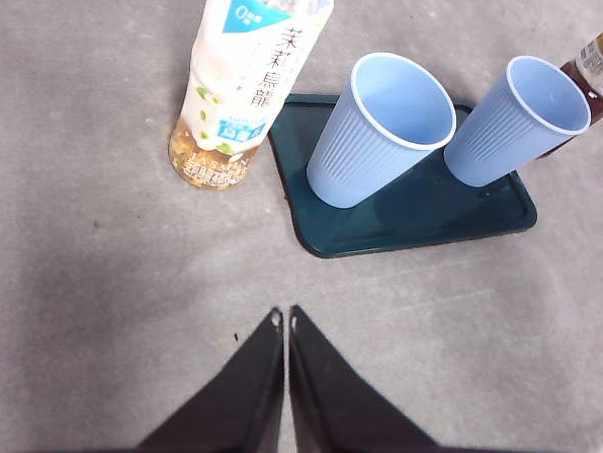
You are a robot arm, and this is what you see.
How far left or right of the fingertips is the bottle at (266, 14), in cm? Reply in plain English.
Compared with the fingertips, the bottle at (266, 14) sits off to the side by 1.1 centimeters left.
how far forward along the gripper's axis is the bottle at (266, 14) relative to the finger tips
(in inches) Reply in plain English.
The bottle at (266, 14) lies ahead of the gripper tips, along the gripper axis, by 5.5 inches.
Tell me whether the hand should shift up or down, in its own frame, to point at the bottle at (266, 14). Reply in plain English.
To aim directly at the bottle at (266, 14), the end effector must shift, in its own frame, up.
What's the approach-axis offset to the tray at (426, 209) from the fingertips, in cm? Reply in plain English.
Along the gripper's pointing direction, the tray at (426, 209) lies ahead of the fingertips by 29.1 centimeters.
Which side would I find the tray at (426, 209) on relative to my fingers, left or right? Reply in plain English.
The side of the gripper that the tray at (426, 209) is on is the right.
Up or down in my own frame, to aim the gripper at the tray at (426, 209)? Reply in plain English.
To aim directly at the tray at (426, 209), the end effector must shift, in its own frame, down.
